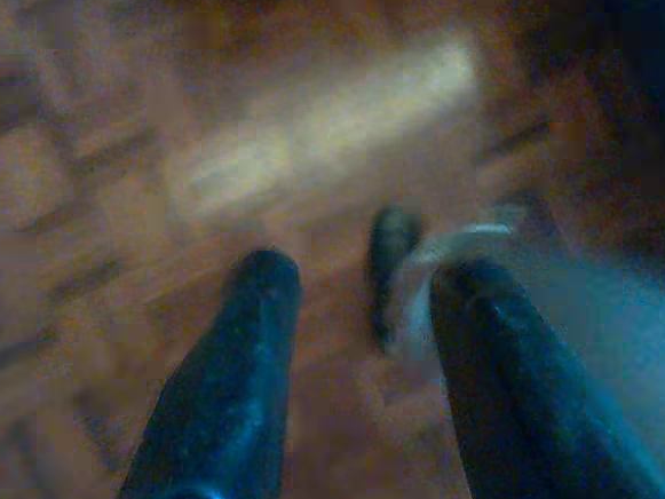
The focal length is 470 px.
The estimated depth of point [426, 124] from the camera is 656 mm.
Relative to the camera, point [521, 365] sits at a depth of 64 mm.
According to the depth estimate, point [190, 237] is 664 mm from the camera.
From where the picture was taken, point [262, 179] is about 660 mm away.
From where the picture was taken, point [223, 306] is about 76 mm away.
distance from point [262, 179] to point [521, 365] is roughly 620 mm
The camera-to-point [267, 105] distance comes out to 655 mm.
